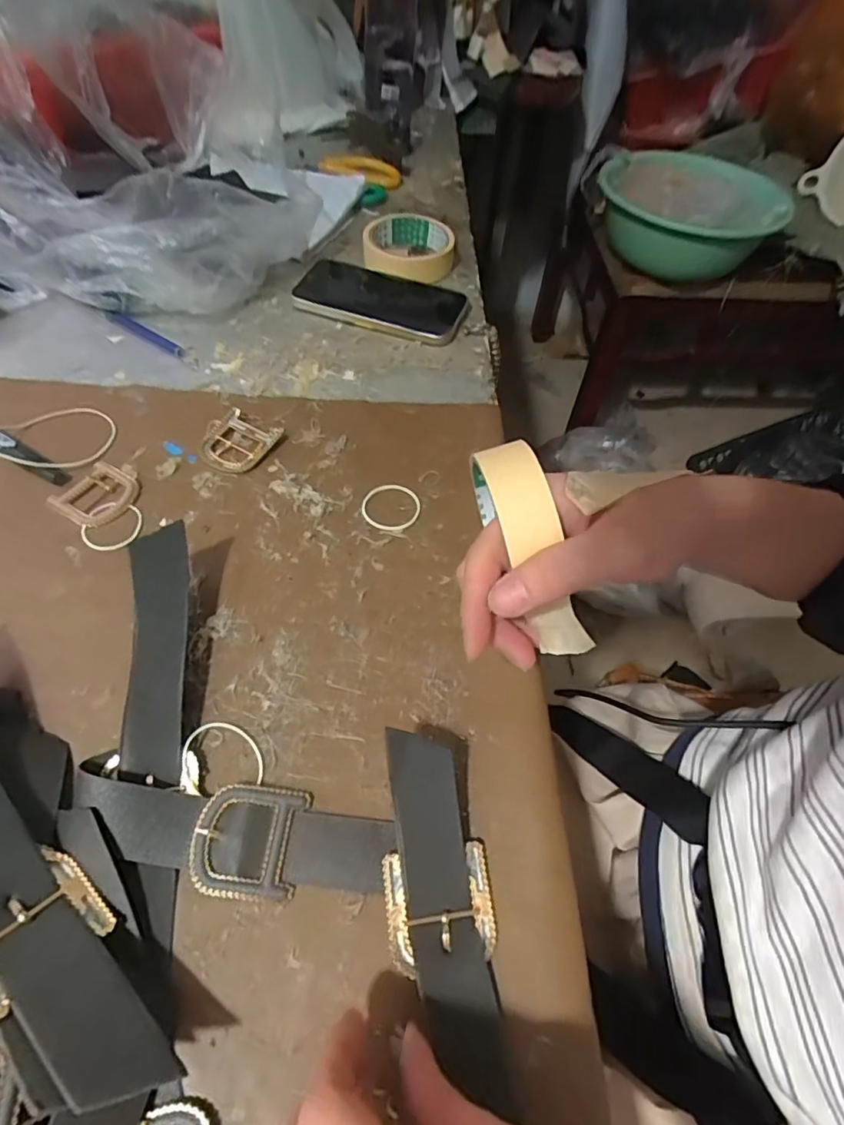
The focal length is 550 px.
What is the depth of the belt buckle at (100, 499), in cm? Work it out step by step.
Endpoints: (66, 519), (133, 470)
Physical span ≈ 5.6 cm
Span in pixels = √((133 − 66)² + (519 − 470)²) = 83 px
Distance = focal length × physical span ÷ span in pixels = 550 × 5.6 ÷ 83 = 37.1 cm
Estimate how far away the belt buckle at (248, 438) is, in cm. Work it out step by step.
Endpoints: (209, 427), (270, 453)
Physical span ≈ 4.9 cm
Span in pixels = √((270 − 209)² + (453 − 427)²) = 66 px
Distance = focal length × physical span ÷ span in pixels = 550 × 4.9 ÷ 66 = 40.8 cm
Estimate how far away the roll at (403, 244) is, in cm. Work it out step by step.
Endpoints: (363, 248), (455, 248)
Physical span ≈ 9.5 cm
Span in pixels = 455 − 363 = 92 px
Distance = focal length × physical span ÷ span in pixels = 550 × 9.5 ÷ 92 = 56.8 cm
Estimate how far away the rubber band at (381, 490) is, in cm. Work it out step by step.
Endpoints: (360, 509), (421, 509)
Physical span ≈ 4.3 cm
Span in pixels = 421 − 360 = 61 px
Distance = focal length × physical span ÷ span in pixels = 550 × 4.3 ÷ 61 = 38.8 cm
